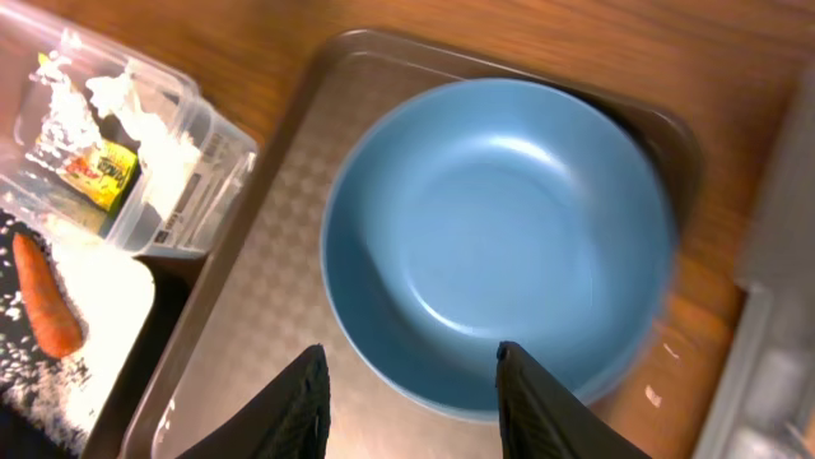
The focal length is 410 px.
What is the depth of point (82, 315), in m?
0.357
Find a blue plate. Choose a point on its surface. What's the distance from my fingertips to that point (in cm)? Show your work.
Where the fingertips would meet: at (402, 379), depth ~ 9.5 cm
Blue plate: at (499, 235), depth ~ 28.6 cm
Ahead = object depth - fingertip depth = 28.6 - 9.5 = 19.1 cm
Right of the fingertips ~ 6.7 cm
Down from the fingertips ~ -2.9 cm
Total distance = sqrt(ahead**2 + right**2 + down**2) = sqrt(19.1**2 + 6.7**2 + (-2.9)**2) = 20.4 cm
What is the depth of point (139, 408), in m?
0.317
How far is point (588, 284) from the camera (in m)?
0.260
